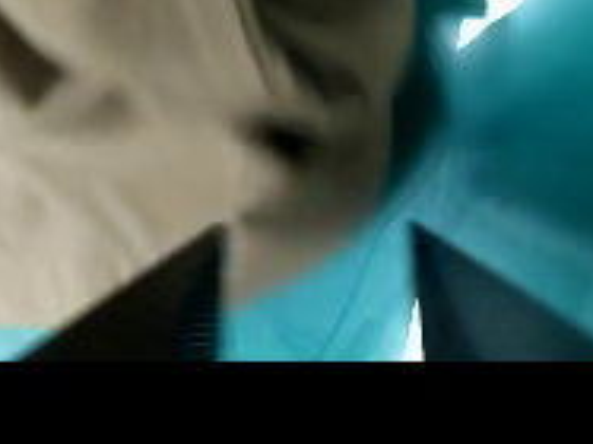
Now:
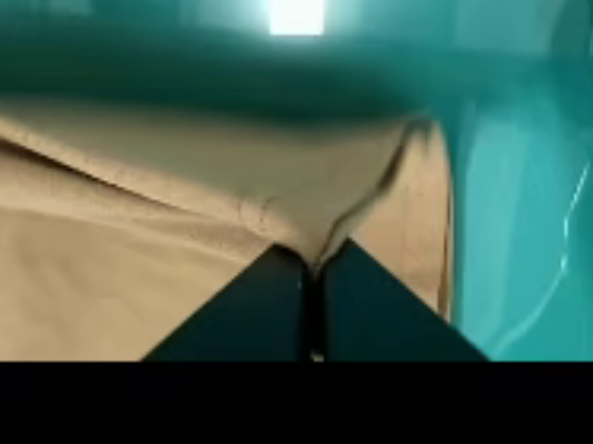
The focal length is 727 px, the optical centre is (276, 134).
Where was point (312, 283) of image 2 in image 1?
on the gripper
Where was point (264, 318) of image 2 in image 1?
on the gripper
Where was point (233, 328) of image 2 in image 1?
on the gripper
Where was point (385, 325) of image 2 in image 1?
on the gripper
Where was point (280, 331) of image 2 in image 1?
on the gripper
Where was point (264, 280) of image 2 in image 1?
on the gripper
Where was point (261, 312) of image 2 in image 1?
on the gripper
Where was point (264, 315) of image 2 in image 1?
on the gripper
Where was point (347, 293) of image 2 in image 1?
on the gripper
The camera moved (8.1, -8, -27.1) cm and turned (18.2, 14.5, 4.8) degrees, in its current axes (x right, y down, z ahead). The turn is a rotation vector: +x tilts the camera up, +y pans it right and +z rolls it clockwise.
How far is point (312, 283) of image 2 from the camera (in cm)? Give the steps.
In image 1: it moves with the camera, so can't triangulate
Depth ≈ 13.5 cm
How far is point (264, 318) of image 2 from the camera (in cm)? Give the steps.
In image 1: it moves with the camera, so can't triangulate
Depth ≈ 11.7 cm
